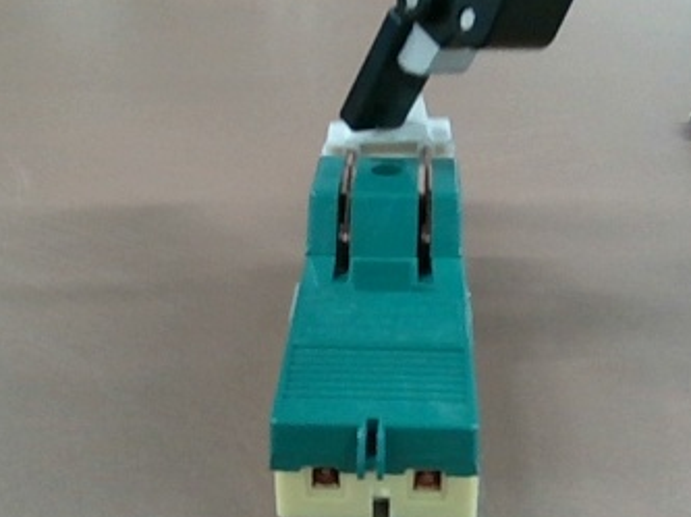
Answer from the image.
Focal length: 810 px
Depth estimate for point (357,447), please. Answer in millimeters. Just the number.
160

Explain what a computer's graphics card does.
A graphics card processes and produces the images that a computer shows on its screen.

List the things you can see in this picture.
A green and cream knife switch, a black and grey gripper part, and a plain brownish surface are in view.

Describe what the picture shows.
A green and cream electrical switch sits on a plain brownish surface, with a black and grey gripper part reaching in from above.

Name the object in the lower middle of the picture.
A green and cream knife switch

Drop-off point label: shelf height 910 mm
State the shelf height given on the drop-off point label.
The shelf height on the label is 910 mm.

